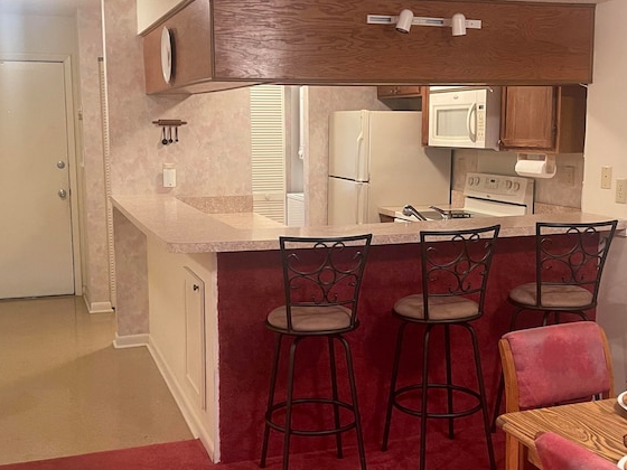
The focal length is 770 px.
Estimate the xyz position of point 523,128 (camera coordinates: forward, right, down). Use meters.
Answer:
(4.28, 1.16, -0.59)

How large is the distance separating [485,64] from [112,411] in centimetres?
253

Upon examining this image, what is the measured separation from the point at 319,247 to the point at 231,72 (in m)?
0.80

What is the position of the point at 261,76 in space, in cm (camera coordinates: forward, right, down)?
(315, -21, -65)

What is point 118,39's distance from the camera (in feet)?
15.9

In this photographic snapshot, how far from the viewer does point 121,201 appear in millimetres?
4679

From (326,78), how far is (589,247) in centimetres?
156

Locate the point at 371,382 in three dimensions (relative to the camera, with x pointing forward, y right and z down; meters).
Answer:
(3.50, 0.26, 0.67)

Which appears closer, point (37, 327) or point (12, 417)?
point (12, 417)

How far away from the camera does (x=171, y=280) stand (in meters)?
4.22

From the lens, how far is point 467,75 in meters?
3.50

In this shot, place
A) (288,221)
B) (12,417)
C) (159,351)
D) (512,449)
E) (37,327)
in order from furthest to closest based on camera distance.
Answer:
1. (288,221)
2. (37,327)
3. (159,351)
4. (12,417)
5. (512,449)

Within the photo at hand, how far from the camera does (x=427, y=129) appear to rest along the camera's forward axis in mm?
5414

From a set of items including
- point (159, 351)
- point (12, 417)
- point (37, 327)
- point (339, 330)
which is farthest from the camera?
point (37, 327)

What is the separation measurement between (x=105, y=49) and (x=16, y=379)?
2076 millimetres

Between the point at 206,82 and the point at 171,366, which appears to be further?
the point at 171,366

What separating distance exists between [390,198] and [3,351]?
284cm

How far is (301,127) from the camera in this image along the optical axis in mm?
6445

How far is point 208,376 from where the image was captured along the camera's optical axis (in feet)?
11.2

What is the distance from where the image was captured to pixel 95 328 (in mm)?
5606

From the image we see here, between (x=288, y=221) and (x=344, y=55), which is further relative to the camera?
(x=288, y=221)

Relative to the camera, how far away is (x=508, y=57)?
11.7 ft

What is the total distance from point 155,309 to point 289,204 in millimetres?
2516
